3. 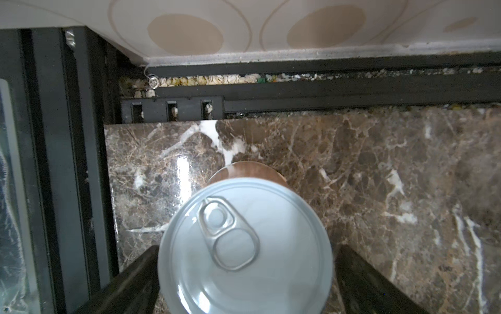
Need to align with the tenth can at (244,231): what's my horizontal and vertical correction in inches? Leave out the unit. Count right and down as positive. [0.0, -1.1]
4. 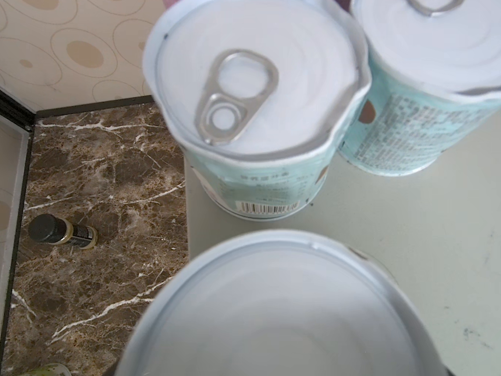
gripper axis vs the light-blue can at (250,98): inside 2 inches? no
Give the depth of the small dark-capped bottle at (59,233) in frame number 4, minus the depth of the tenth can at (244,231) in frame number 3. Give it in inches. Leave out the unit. 12.2
